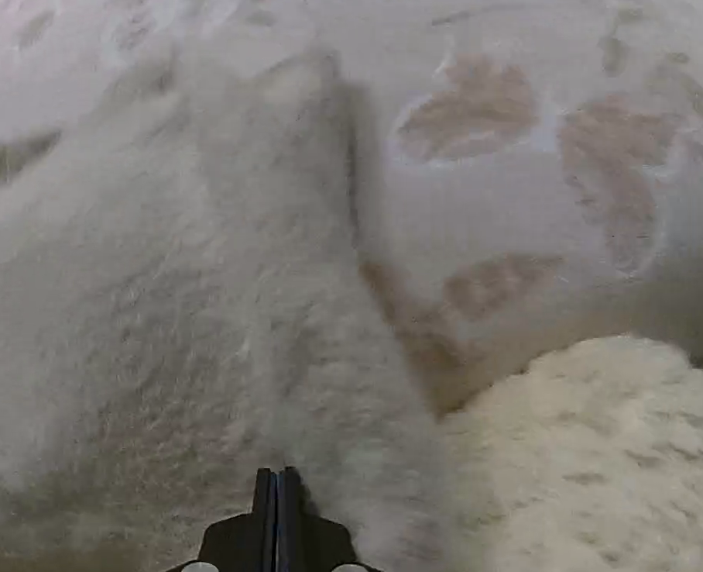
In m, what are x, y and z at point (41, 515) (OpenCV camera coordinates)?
(-0.096, 0.069, 0.113)

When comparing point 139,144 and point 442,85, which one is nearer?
point 139,144

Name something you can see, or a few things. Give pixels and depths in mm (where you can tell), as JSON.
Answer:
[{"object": "sweater", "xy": [129, 335], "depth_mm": 126}, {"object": "cream sherpa blanket", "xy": [594, 491]}]

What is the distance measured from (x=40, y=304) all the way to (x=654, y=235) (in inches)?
8.39

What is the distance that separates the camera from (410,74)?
0.196 metres

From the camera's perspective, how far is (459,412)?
0.143 m

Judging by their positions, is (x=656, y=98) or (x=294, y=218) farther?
(x=656, y=98)

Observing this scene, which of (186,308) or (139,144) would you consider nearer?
(186,308)

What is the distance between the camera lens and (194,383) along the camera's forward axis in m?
0.121

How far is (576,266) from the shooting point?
0.150 metres

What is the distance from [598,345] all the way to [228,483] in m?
0.122

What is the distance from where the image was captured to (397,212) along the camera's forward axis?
0.167 m

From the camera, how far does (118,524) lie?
11.4 cm

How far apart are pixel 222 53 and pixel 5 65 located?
28.6 centimetres

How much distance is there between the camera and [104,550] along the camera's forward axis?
0.374 feet

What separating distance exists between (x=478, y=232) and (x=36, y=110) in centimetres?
30.2

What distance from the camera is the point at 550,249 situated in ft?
0.501

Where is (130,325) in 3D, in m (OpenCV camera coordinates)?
(-0.064, 0.010, 0.127)
